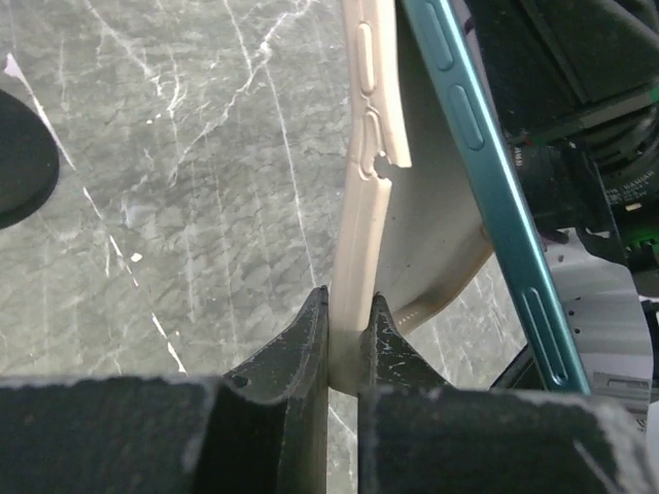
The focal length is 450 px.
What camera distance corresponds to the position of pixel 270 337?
35.0cm

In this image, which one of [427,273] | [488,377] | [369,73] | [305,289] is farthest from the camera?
[488,377]

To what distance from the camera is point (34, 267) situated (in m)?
0.291

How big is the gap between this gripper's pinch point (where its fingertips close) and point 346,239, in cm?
4.4

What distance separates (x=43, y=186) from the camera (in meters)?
0.303

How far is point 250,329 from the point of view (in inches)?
13.54

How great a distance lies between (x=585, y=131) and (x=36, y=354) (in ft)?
1.002

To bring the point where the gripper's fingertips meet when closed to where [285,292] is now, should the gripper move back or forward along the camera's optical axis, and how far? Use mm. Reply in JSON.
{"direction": "forward", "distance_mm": 224}

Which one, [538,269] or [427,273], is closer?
[538,269]

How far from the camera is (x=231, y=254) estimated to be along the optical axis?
0.362 metres

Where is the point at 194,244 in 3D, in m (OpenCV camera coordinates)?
(-0.102, -0.002, 0.350)

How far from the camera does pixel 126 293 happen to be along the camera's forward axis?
12.22 inches

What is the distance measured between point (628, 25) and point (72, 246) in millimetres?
321

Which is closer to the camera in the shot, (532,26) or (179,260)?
(532,26)

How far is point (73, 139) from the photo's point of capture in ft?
1.108

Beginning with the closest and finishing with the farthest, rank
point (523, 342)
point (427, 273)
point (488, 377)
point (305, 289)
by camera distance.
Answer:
point (427, 273) < point (305, 289) < point (488, 377) < point (523, 342)

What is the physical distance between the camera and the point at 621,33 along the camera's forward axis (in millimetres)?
104

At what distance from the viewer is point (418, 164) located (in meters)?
0.130

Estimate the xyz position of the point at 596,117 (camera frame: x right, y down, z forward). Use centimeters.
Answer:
(8.2, -4.0, 12.8)

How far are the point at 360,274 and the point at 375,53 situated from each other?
0.170 ft

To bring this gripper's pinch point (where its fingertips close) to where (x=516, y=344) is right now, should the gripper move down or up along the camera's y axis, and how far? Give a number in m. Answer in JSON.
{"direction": "down", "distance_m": 0.095}

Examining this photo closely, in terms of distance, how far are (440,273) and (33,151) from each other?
0.281 metres

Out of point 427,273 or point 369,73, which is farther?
point 427,273

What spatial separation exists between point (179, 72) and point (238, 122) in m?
0.066

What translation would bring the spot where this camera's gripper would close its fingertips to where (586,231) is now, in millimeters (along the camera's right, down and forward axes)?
(106, -25, 37)

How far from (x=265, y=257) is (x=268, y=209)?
48 mm

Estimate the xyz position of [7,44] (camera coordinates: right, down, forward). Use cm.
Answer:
(-23.3, -14.7, 34.4)
